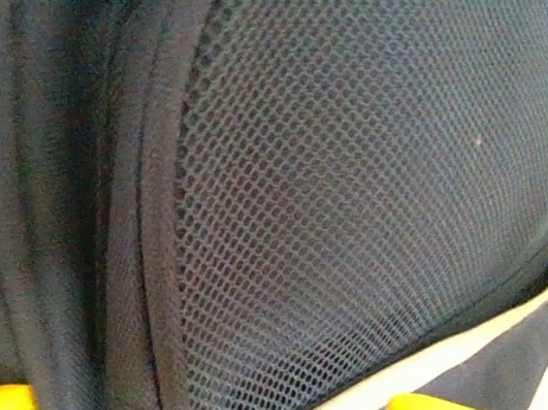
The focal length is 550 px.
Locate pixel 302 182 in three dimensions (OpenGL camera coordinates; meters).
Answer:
(0.006, 0.004, -0.114)

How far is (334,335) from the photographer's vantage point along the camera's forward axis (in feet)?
0.41

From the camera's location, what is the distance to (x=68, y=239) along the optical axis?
0.293 feet

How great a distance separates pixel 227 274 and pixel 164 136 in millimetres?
28

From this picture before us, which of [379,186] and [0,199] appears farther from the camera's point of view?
[379,186]

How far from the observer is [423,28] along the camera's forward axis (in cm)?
13.2

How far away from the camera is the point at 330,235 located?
121mm

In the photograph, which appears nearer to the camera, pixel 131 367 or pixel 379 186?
pixel 131 367

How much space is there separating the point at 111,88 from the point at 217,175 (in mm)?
23

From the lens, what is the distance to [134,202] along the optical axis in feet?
0.29

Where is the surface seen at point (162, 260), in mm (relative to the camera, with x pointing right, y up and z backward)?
(-19, -9, -91)

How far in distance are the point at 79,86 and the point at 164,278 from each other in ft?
0.11

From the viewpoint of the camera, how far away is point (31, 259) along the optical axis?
86 millimetres

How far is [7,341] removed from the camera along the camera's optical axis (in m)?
0.09

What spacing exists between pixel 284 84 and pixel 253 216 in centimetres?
2.5

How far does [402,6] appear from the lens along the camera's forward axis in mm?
126

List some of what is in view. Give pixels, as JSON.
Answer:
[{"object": "mesh pocket", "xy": [377, 170]}]
